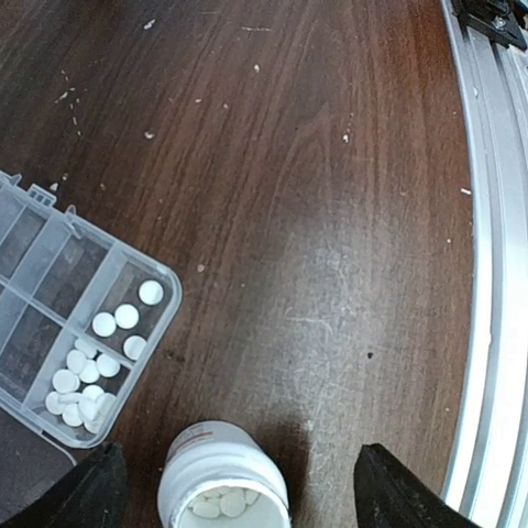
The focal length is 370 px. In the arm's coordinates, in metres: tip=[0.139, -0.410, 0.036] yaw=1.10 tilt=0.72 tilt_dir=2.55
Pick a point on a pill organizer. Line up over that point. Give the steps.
Pill organizer: pixel (1, 277)
Where the gripper would land: (241, 467)
Gap right in the picture ≈ -0.084 m
Gap up in the picture ≈ 0.056 m
Picture right, in the arm's axes = (cos(yaw), sin(yaw)) = (cos(1.10), sin(1.10)) = (0.454, 0.891)
Picture up, in the arm's axes = (-sin(yaw), cos(yaw)) = (-0.891, 0.454)
Move = gap right × picture right + gap up × picture up = -0.084 × (0.454, 0.891) + 0.056 × (-0.891, 0.454) = (-0.088, -0.049) m
Target = tip + move = (0.139, -0.410) + (-0.088, -0.049) = (0.051, -0.459) m
Length of the move = √((-0.088)² + (-0.049)²) = 0.101 m
Lined up to begin with (within 0.02 m)? 0.101 ≥ 0.02, so no
